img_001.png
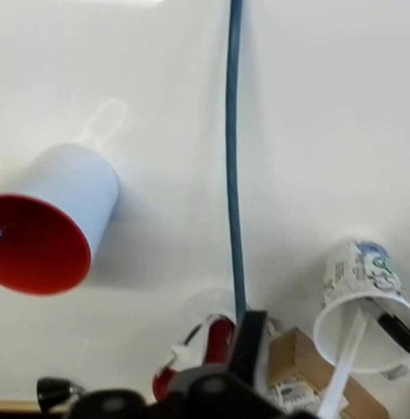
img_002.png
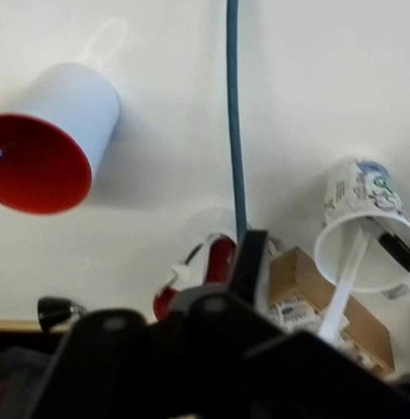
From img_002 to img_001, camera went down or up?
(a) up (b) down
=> a
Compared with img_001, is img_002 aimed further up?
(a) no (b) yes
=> a
